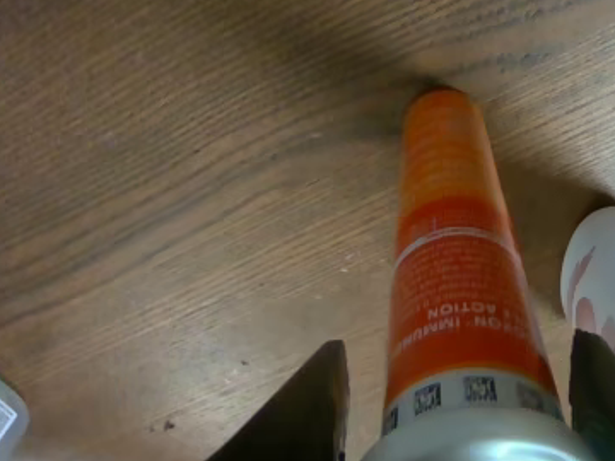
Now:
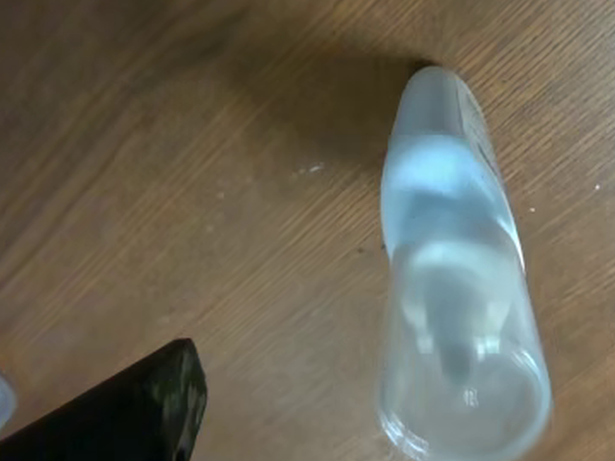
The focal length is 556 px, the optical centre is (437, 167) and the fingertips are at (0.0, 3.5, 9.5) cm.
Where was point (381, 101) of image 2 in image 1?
[551, 221]
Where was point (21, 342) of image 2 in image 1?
[53, 363]
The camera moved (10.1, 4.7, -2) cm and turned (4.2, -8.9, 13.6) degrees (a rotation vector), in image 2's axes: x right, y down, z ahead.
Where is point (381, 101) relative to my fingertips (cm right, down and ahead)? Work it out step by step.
In image 1: (551, 221)
Lens distortion: small
Without the rotation = (551, 221) rotated by (-4.2, 8.9, -13.6) degrees = (661, 225)
Disparity in x = 661 - 381 = 280 px
Pixels from centre = 661 - 437 = 224 px
Depth = (focal length * move right - pixels from centre * move ahead) / disparity = (556 * 10.1 - 224 * (-2)) / 280 = (5615.6 - (-448)) / 280 = 6063.6 / 280 = 21.7 cm
Right of the camera = (x - centre x) * depth / focal length = (381 - 437) * 21.7 / 556 = -2.2 cm
Down from the camera = (y - centre y) * depth / focal length = (101 - 167) * 21.7 / 556 = -2.6 cm
Offset = (right, down, depth) - fingertips = (-2.2, -2.6, 21.7) - (0.0, 3.5, 9.5) = (-2.2, -6.1, 12.2) cm
Between the fingers? no
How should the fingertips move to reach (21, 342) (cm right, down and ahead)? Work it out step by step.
In image 1: (53, 363)
Lens distortion: small
Without the rotation = (53, 363) rotated by (-4.2, 8.9, -13.6) degrees = (215, 463)
Disparity in x = 215 - 21 = 194 px
Pixels from centre = 215 - 437 = -222 px
Depth = (focal length * move right - pixels from centre * move ahead) / disparity = (556 * 10.1 - (-222) * (-2)) / 194 = (5615.6 - 444) / 194 = 5171.6 / 194 = 26.7 cm
Right of the camera ~ -20.3 cm
Down from the camera ~ 8.5 cm
Offset = (right, down, depth) - fingertips = (-20.3, 8.5, 26.7) - (0.0, 3.5, 9.5) = (-20.3, 5.0, 17.2) cm
Between the fingers? no
